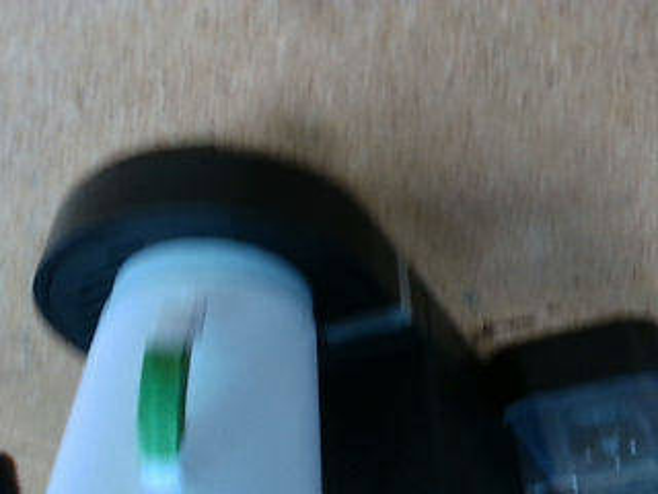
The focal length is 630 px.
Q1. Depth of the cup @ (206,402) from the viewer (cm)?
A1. 14.7 cm

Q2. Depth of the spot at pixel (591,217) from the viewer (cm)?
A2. 22.1 cm

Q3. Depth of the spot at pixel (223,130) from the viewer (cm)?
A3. 18.7 cm

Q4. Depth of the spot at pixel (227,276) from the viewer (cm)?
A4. 17.7 cm

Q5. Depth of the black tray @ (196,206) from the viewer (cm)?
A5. 17.5 cm

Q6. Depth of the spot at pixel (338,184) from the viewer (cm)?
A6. 20.5 cm

